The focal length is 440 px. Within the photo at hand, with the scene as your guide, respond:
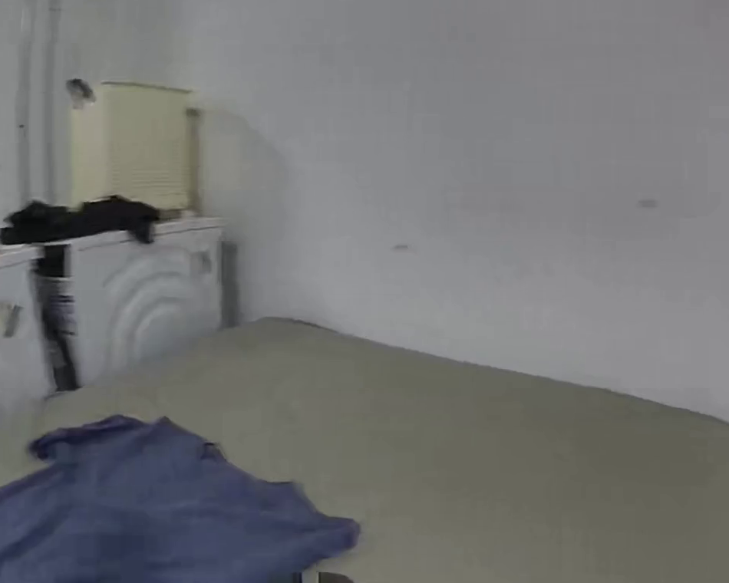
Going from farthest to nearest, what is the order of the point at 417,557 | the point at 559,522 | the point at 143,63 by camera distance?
the point at 143,63 > the point at 559,522 > the point at 417,557

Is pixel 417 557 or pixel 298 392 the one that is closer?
pixel 417 557

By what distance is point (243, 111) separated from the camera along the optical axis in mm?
1428

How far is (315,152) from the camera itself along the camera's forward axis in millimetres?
1330

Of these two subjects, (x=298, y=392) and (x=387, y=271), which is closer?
(x=298, y=392)

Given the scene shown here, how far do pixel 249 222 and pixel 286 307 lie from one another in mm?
330

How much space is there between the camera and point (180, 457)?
23.70 inches

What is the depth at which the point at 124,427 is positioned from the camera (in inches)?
27.03

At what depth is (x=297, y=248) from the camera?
1.414 metres

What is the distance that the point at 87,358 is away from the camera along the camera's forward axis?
984 millimetres

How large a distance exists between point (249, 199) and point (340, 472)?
3.667ft

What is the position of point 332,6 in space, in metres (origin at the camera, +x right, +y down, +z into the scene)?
(-0.072, -0.908, 1.215)

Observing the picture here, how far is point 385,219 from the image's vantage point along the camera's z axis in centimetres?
126.0

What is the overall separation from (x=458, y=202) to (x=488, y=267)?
18.9 centimetres

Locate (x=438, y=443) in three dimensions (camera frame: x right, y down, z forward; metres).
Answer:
(0.129, 0.251, 0.701)

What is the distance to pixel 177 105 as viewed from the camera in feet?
4.704

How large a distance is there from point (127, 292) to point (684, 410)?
58.59 inches

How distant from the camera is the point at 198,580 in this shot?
374mm

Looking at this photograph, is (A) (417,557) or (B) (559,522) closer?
(A) (417,557)

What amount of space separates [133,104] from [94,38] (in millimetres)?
998

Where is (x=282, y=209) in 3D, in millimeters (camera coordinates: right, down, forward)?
(-264, -277, 1420)

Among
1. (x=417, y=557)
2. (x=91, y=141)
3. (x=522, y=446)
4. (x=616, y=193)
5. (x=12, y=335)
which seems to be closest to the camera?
(x=417, y=557)

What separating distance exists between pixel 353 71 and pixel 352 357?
84.0 centimetres
